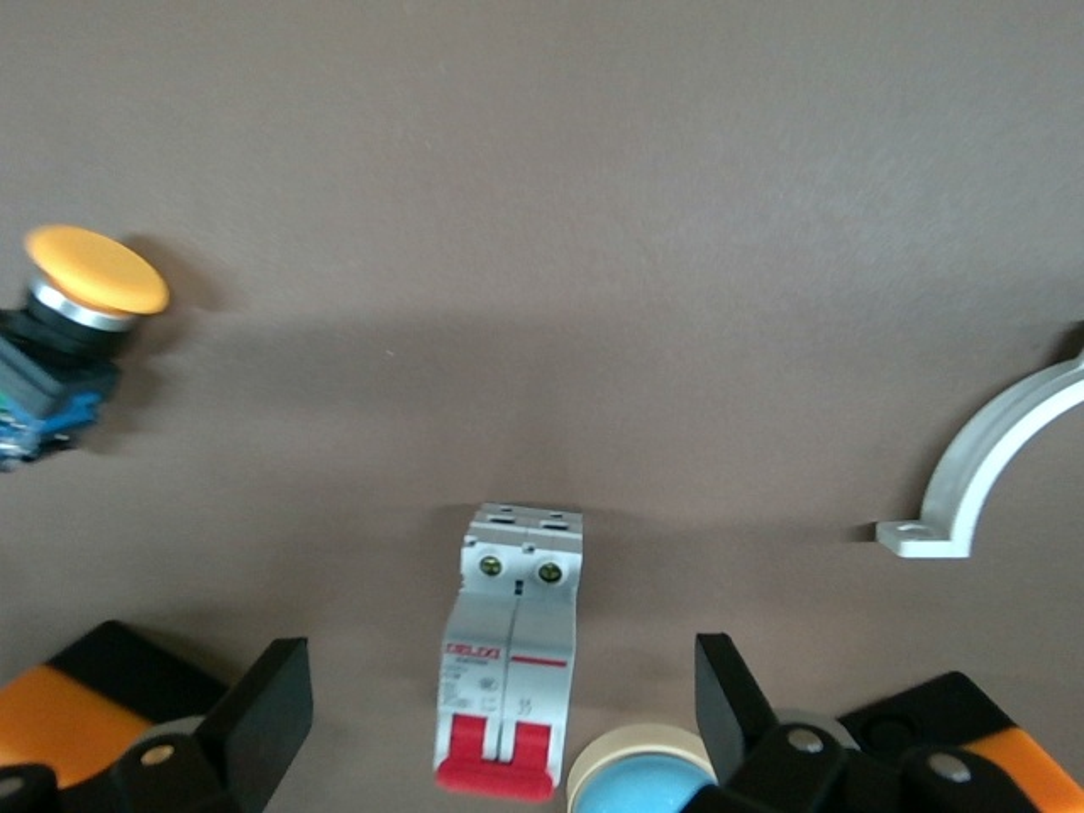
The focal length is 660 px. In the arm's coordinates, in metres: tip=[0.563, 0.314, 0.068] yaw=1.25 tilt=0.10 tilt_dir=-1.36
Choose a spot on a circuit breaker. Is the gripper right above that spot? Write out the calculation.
Circuit breaker: pixel (510, 669)
Going straight down, the gripper lands at: (512, 610)
Error right in the image ≈ 0.000 m
Error up in the image ≈ -0.012 m
Image right, in the arm's axes = (cos(yaw), sin(yaw)) = (cos(1.25), sin(1.25)) = (0.315, 0.949)
Image up, in the arm's axes = (-sin(yaw), cos(yaw)) = (-0.949, 0.315)
Move = error right * image right + error up * image up = 0.000 * (0.315, 0.949) + (-0.012) * (-0.949, 0.315) = (0.011, -0.004) m
Goal = tip + move = (0.563, 0.314) + (0.011, -0.004) = (0.574, 0.310) m
Distance to move = sqrt(0.011^2 + (-0.004)^2) = 0.012 m
Lined up (within 0.02 m)? 0.012 < 0.02, so yes
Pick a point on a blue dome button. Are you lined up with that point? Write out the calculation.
Blue dome button: pixel (651, 779)
Going straight down, the gripper lands at: (512, 610)
Error right in the image ≈ 0.042 m
Error up in the image ≈ -0.077 m
Image right, in the arm's axes = (cos(yaw), sin(yaw)) = (cos(1.25), sin(1.25)) = (0.315, 0.949)
Image up, in the arm's axes = (-sin(yaw), cos(yaw)) = (-0.949, 0.315)
Move = error right * image right + error up * image up = 0.042 * (0.315, 0.949) + (-0.077) * (-0.949, 0.315) = (0.086, 0.016) m
Goal = tip + move = (0.563, 0.314) + (0.086, 0.016) = (0.649, 0.330) m
Distance to move = sqrt(0.086^2 + 0.016^2) = 0.087 m
Lined up (within 0.02 m)? 0.087 >= 0.02, so no
